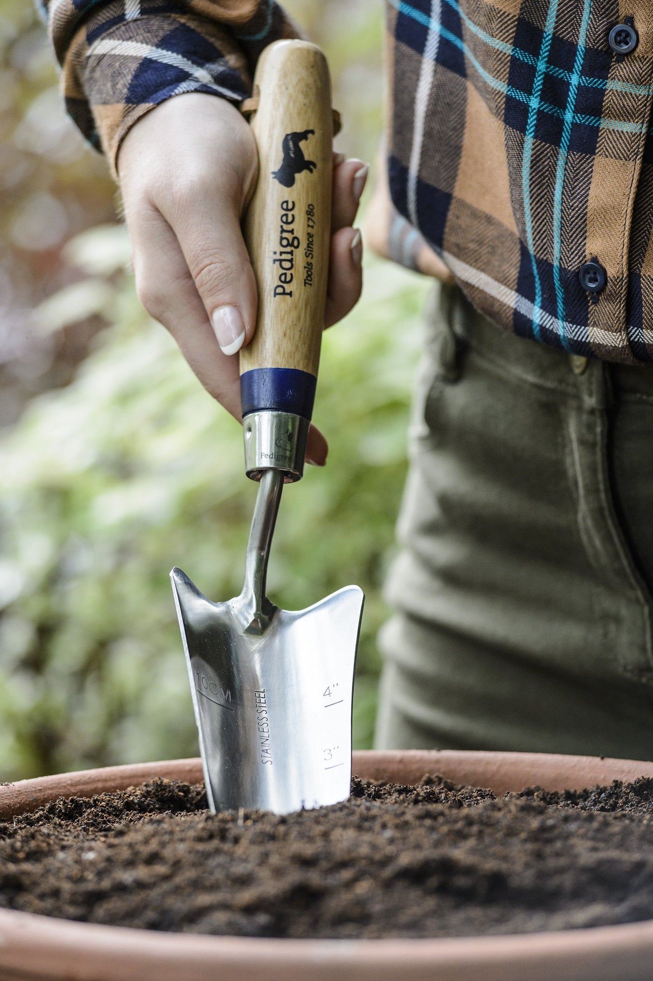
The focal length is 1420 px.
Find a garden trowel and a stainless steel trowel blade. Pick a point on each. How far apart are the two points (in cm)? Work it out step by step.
Garden trowel: at (247, 635), depth ≈ 57.2 cm
Stainless steel trowel blade: at (273, 698), depth ≈ 55.1 cm
Difference in the image plane ≈ 2.5 cm
Depth difference = 57.2 - 55.1 = 2.1 cm
Straight-line distance = √(difference in the image plane² + depth difference²) = √(2.5² + 2.1²) = 3.3 cm
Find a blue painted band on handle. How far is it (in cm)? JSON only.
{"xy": [278, 391], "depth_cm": 57.8}
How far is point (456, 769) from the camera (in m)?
0.58
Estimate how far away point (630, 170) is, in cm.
57.3
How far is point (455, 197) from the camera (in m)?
0.66
